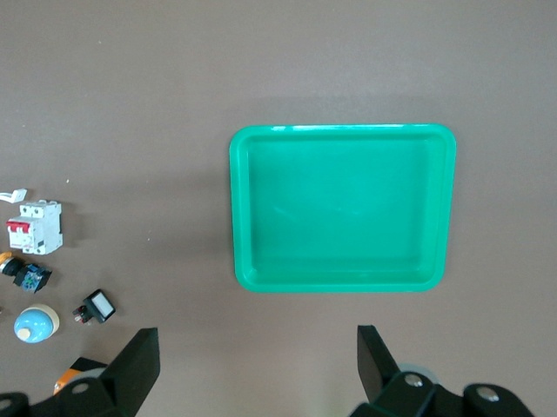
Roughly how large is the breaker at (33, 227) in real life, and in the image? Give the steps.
Real size ≈ 8.1 cm
Endpoints: (33, 203), (35, 254)
Apparent size = √((35 − 33)² + (254 − 203)²) = 51 px
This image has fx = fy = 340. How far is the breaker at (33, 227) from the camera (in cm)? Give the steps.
Distance from the camera = focal length × real size / apparent size = 340 × 8.1 / 51 = 54.0 cm
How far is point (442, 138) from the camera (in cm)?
48.7
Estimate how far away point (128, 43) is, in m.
0.491
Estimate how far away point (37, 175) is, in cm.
54.0
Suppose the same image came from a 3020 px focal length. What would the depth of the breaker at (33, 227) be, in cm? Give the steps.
Distance from the camera = focal length × real size / apparent size = 3020 × 8.1 / 51 = 479.6 cm
